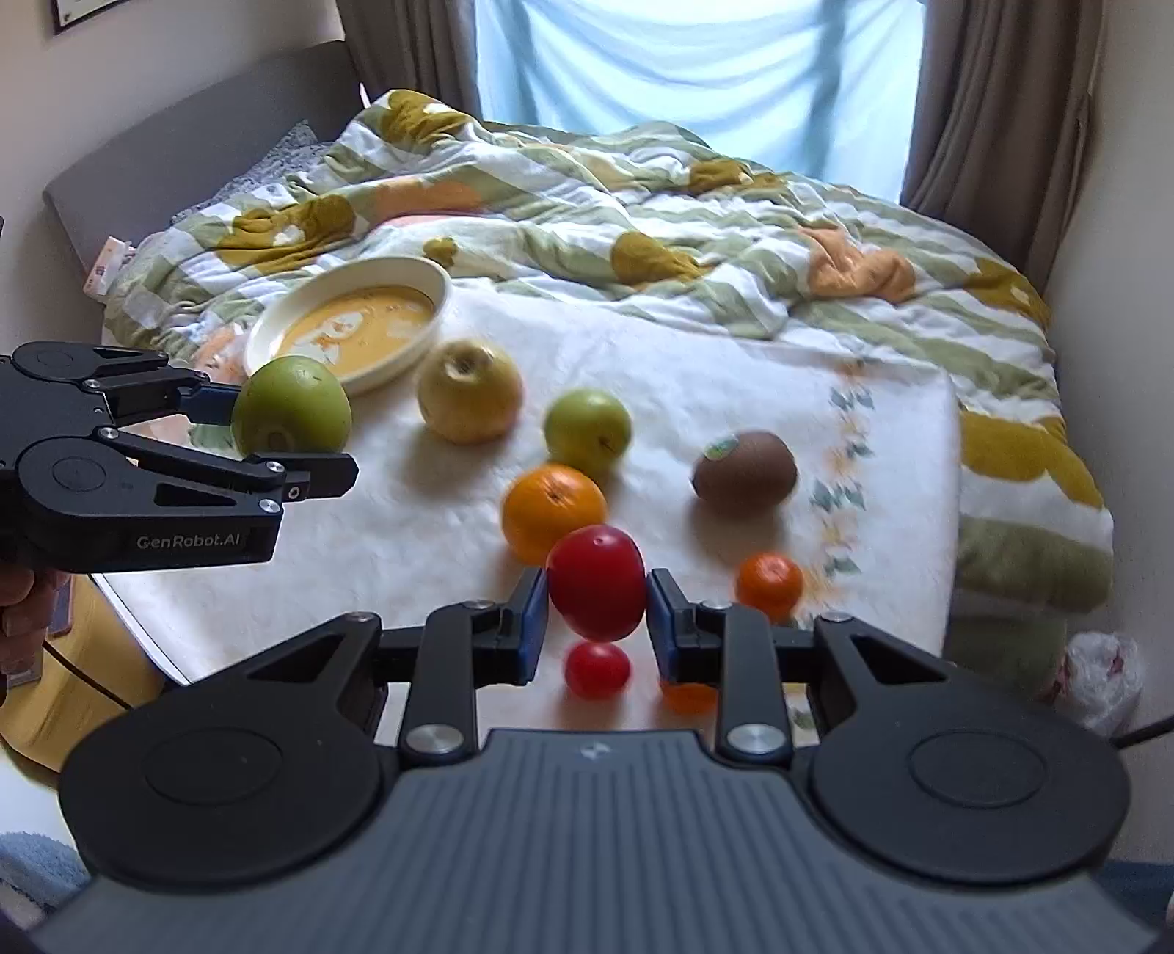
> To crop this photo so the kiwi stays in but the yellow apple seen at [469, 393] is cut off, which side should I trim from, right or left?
Left.
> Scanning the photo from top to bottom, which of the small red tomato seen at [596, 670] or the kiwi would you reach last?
The small red tomato.
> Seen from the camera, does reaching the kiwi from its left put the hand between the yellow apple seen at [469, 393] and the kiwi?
Yes.
